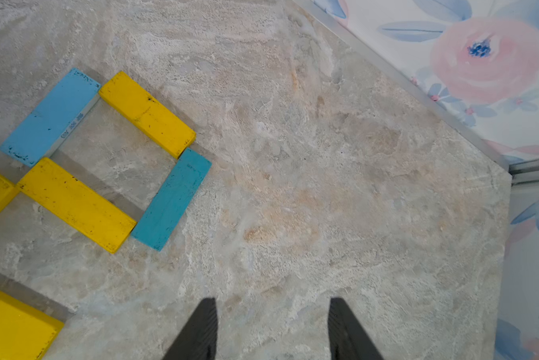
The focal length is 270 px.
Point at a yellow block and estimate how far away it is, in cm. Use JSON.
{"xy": [126, 96], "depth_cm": 25.5}
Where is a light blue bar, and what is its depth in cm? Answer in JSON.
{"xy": [44, 130], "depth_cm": 22.8}
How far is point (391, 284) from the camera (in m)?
0.334
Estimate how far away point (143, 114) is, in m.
0.257
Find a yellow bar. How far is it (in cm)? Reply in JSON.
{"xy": [49, 184], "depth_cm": 22.1}
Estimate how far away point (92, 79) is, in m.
0.249
